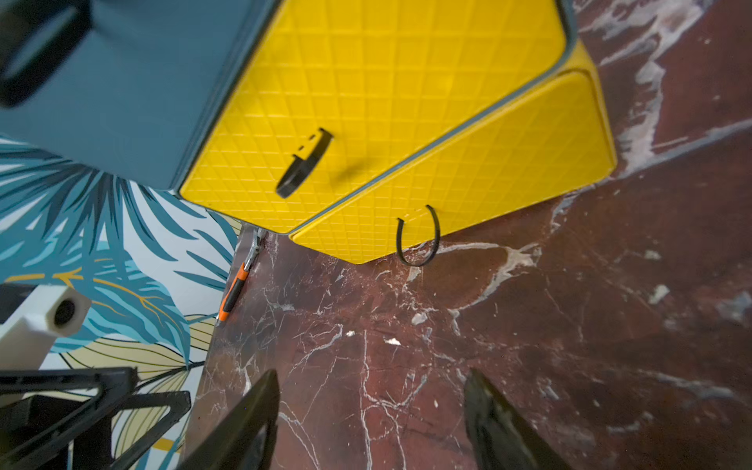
Measured from the fingertips, the yellow drawer at pixel column 385, row 72 is 10.1 cm away.
